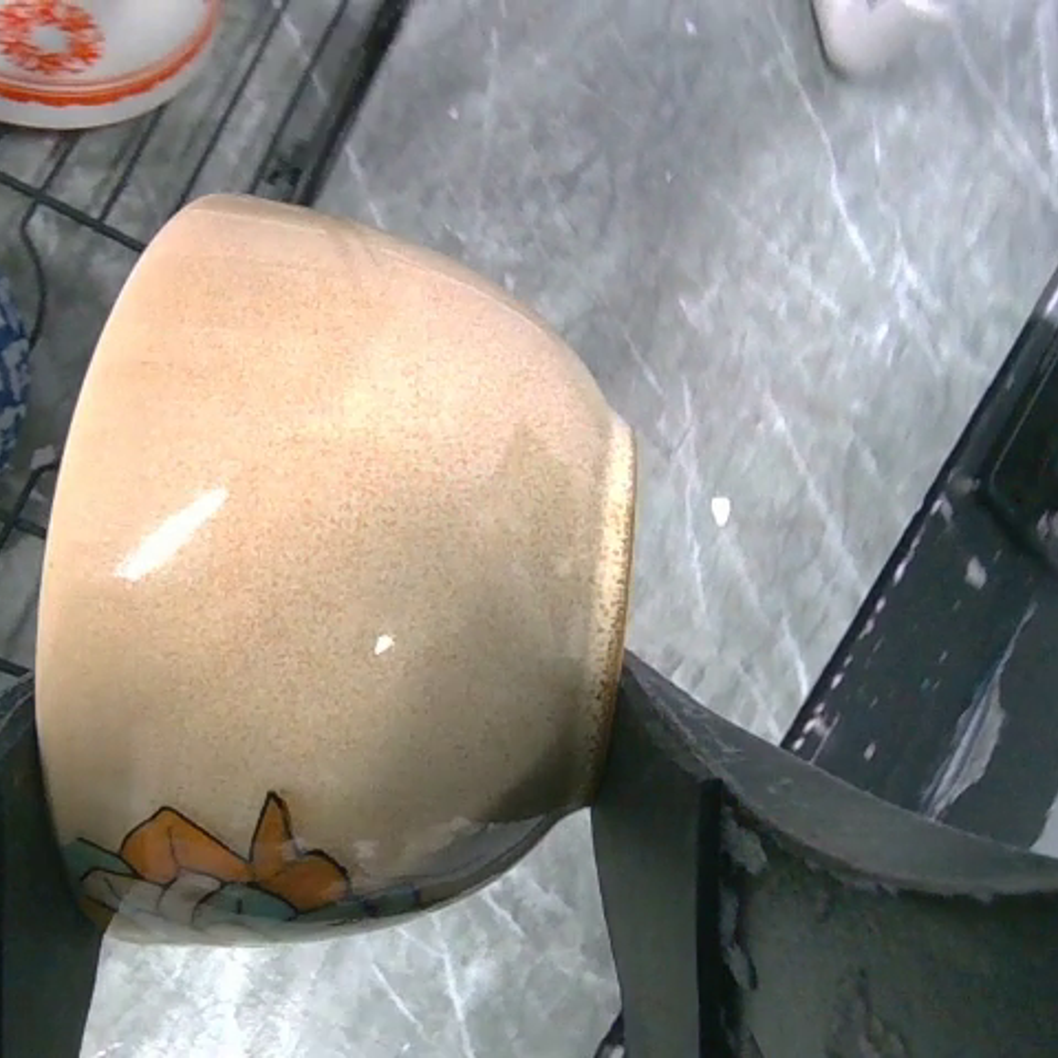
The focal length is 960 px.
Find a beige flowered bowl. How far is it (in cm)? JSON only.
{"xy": [344, 516], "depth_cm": 10.1}
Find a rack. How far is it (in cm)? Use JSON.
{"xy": [311, 49], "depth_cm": 34.2}
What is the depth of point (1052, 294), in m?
0.46
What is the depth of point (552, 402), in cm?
11.6
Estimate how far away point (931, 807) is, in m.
0.37
